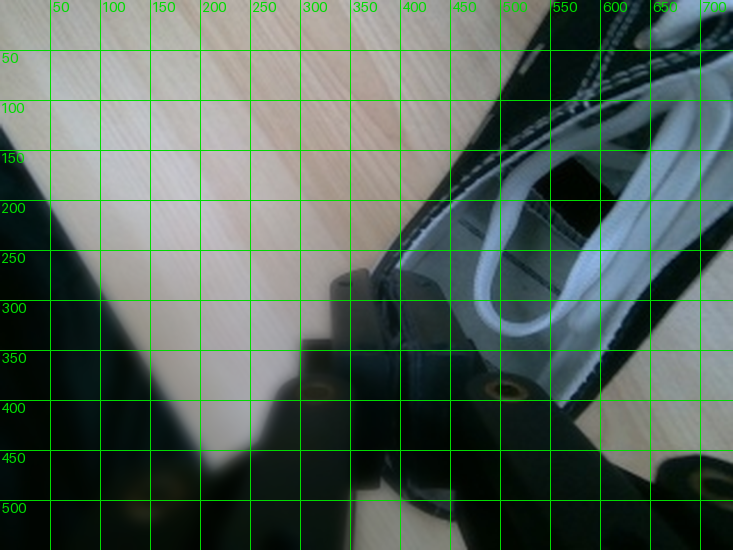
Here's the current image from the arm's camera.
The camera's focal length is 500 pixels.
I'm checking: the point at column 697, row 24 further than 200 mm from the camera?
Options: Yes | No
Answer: No
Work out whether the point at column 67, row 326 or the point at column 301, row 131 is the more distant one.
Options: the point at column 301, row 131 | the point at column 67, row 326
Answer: the point at column 67, row 326
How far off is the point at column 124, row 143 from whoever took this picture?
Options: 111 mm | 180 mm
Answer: 180 mm
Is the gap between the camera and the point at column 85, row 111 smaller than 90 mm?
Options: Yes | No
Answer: No
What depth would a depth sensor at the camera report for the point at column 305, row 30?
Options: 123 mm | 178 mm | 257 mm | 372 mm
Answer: 178 mm
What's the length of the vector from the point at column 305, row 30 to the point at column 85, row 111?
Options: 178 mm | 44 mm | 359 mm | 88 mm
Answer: 88 mm
